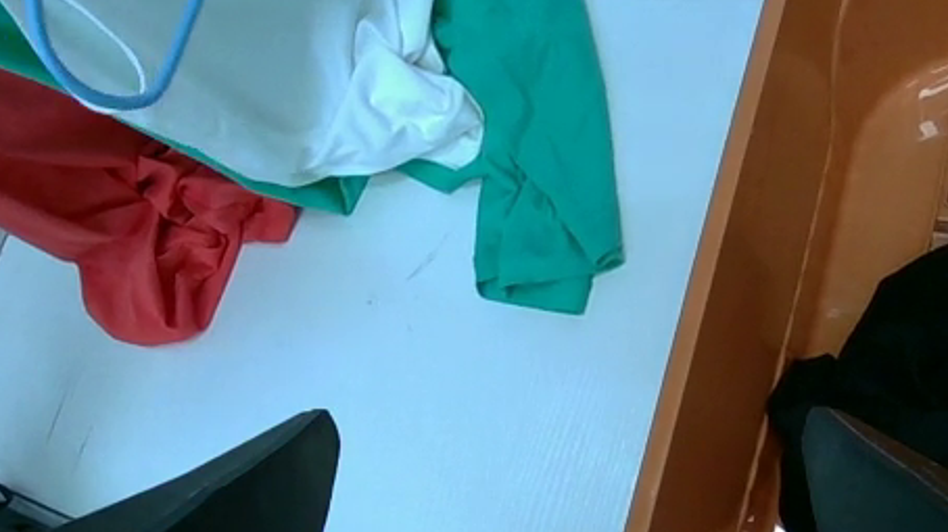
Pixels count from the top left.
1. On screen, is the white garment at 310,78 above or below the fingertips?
The white garment at 310,78 appears above the fingertips in the shot.
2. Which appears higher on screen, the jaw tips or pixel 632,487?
The jaw tips are higher in the picture.
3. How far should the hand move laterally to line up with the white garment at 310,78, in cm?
Best guess: 15.6 centimetres left.
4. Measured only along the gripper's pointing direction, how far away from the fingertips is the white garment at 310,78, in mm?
Looks like 342 millimetres.
